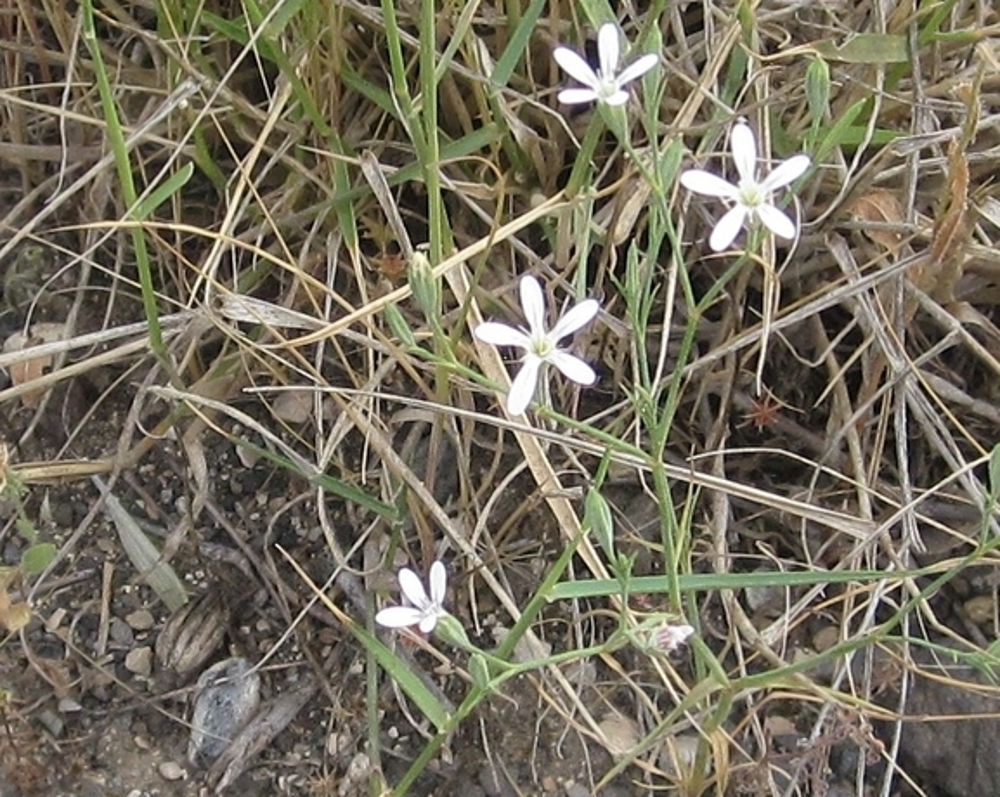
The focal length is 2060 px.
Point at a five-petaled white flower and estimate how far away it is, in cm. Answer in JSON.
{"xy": [539, 343], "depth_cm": 33.9}
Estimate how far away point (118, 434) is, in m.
0.452
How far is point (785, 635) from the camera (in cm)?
41.8
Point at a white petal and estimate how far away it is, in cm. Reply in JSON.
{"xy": [707, 184], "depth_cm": 32.6}
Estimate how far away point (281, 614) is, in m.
0.433
